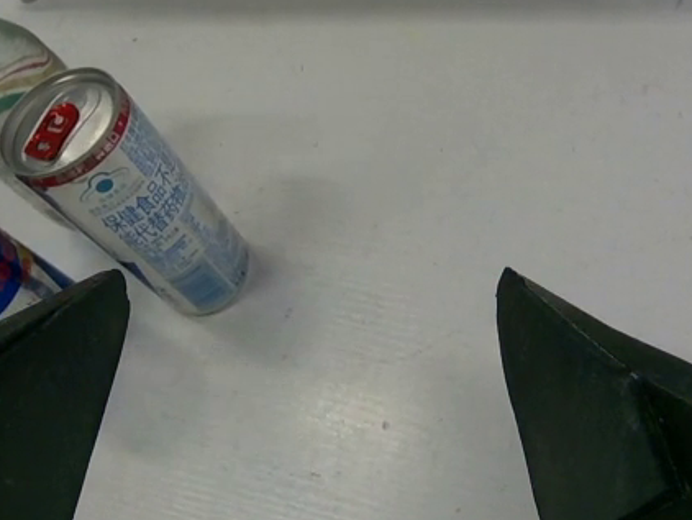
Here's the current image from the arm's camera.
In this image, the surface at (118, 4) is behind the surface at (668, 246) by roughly 7.5 inches.
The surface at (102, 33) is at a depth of 18.6 inches.
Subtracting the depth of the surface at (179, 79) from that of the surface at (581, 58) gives -2.8 inches.
